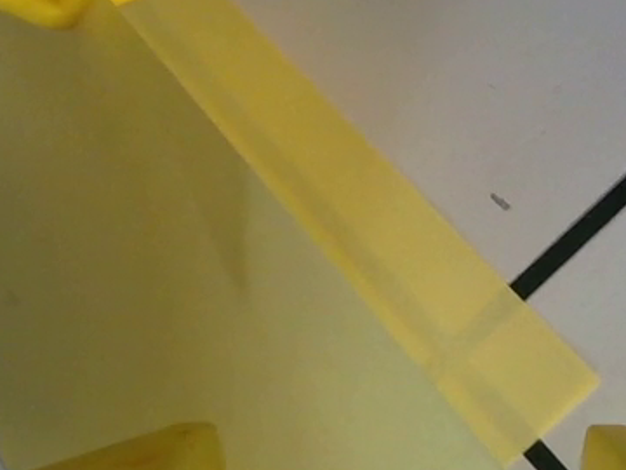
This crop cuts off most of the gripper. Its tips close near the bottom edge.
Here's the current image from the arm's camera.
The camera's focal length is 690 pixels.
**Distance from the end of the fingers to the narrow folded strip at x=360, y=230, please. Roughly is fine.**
2 inches

